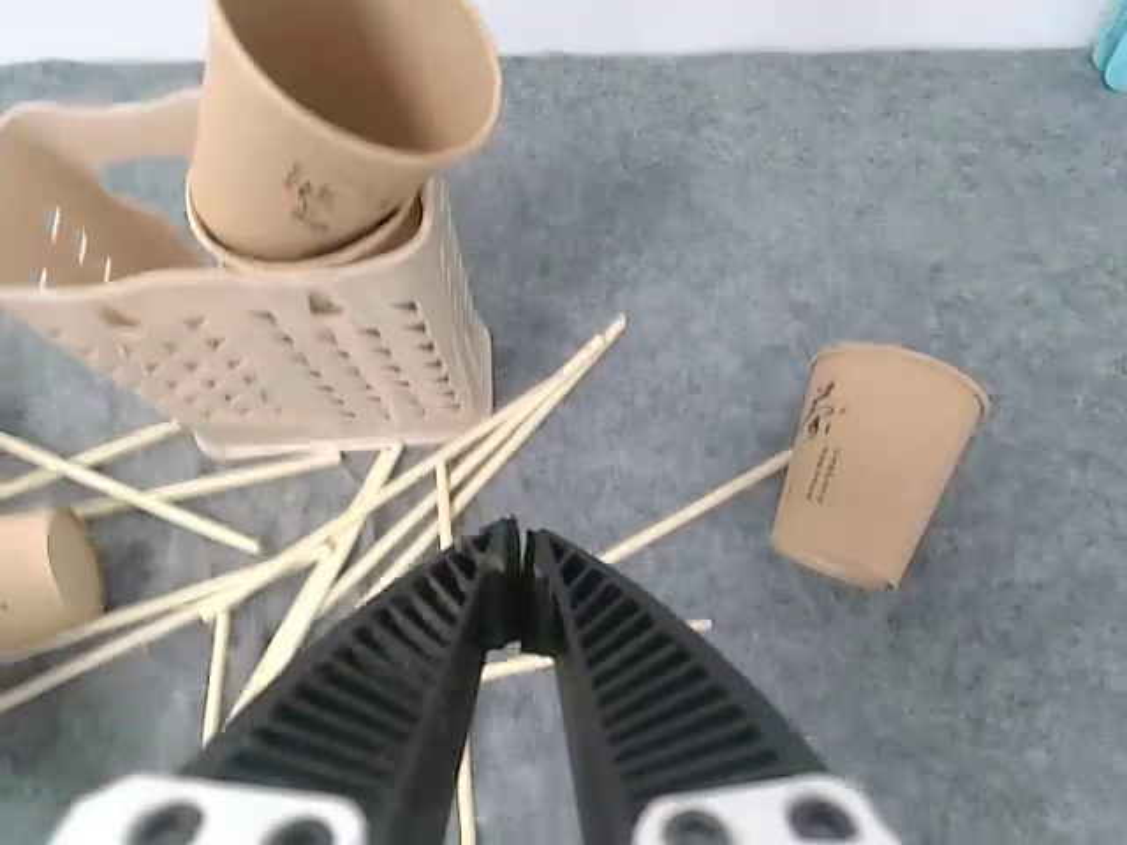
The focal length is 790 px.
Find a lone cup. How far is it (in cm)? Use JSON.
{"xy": [872, 462], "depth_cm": 31.7}
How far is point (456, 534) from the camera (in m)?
0.367
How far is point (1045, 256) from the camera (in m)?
0.427
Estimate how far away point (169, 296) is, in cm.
24.9
